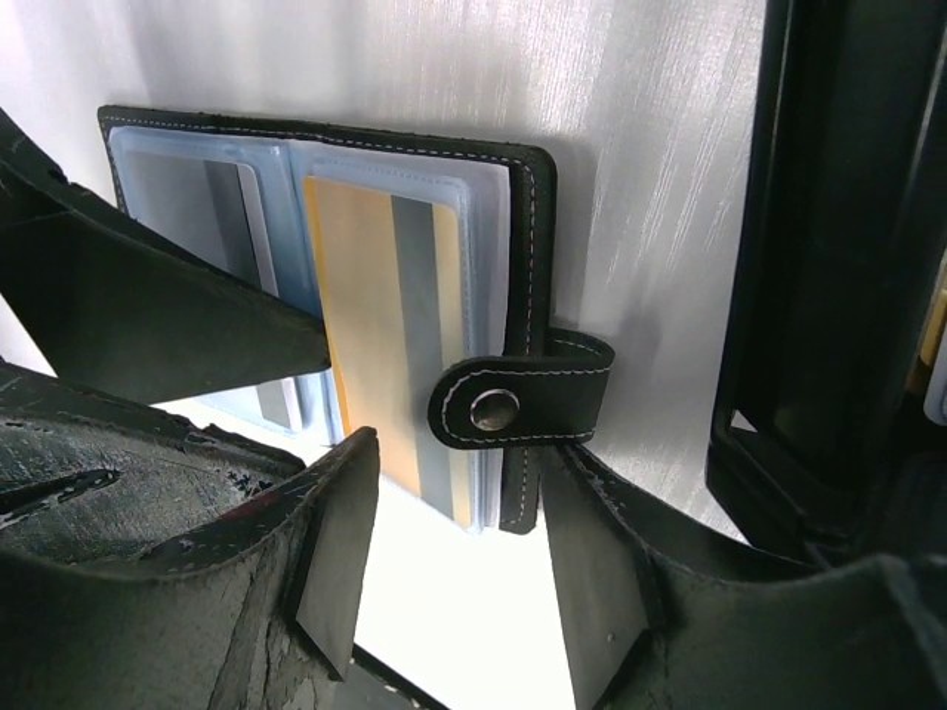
The answer for where the card holder at x=429, y=228 is vertically in the image relative to the black stitched case at x=521, y=398 is up.
Direction to move the gripper sideways, away from the black stitched case at x=521, y=398: left.
